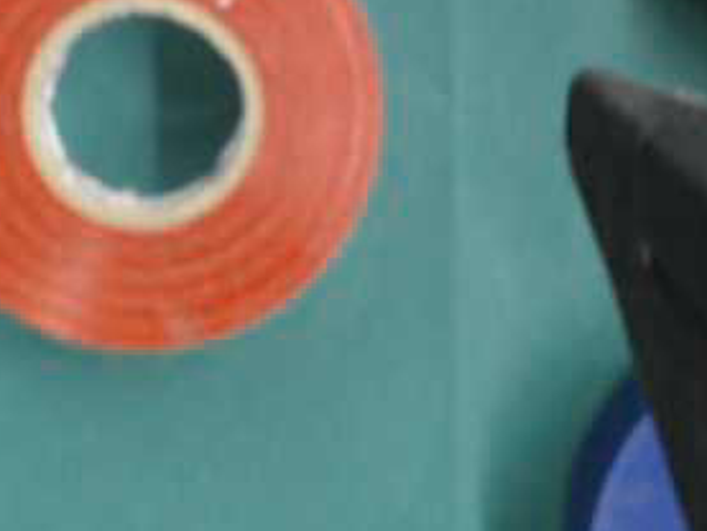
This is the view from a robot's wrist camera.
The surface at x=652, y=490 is 1.8cm above the table.
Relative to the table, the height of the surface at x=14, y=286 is 1.8cm.
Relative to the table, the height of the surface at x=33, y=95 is 1.8cm.
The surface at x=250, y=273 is 1.9cm above the table.
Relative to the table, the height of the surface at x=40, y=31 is 1.8cm.
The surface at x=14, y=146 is 1.8cm above the table.
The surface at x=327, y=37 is 1.9cm above the table.
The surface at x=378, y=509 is 0.0cm above the table.
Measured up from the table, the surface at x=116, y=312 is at 1.8cm.
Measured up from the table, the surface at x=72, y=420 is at 0.0cm.
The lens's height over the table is 27.2cm.
